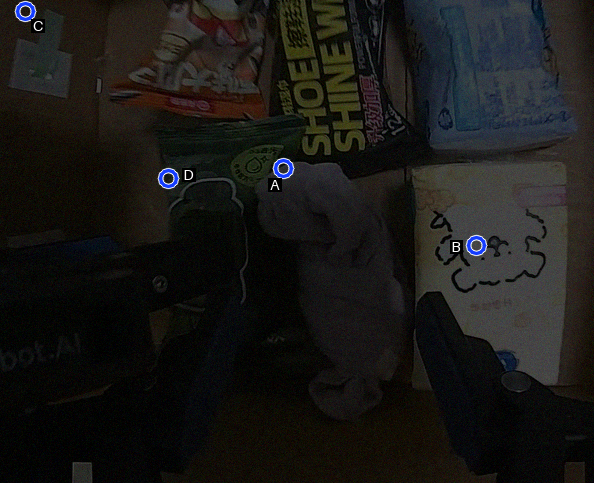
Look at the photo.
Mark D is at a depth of 200 mm.
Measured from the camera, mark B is 147 mm away.
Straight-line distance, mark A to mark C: 190 mm.
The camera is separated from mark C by 181 mm.
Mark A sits 178 mm from the camera.
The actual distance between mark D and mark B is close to 147 mm.
